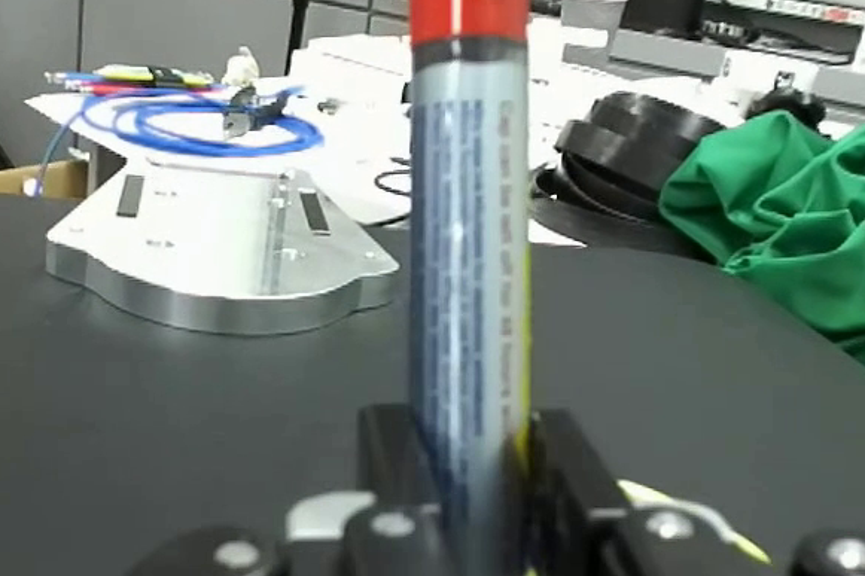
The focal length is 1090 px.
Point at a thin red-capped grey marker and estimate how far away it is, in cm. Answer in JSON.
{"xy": [469, 201], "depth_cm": 15.5}
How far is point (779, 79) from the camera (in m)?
1.232
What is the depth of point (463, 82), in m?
0.154
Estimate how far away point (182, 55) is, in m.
2.702
